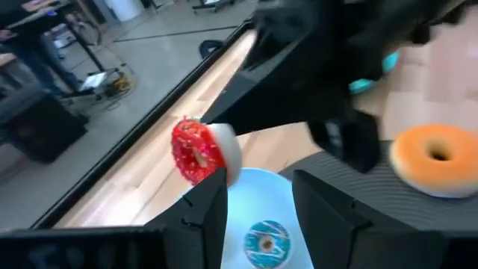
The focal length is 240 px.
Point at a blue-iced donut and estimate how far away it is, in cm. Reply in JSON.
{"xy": [267, 243], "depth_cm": 23.2}
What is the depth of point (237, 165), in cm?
12.7
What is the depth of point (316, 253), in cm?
8.2
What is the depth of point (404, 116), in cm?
31.6
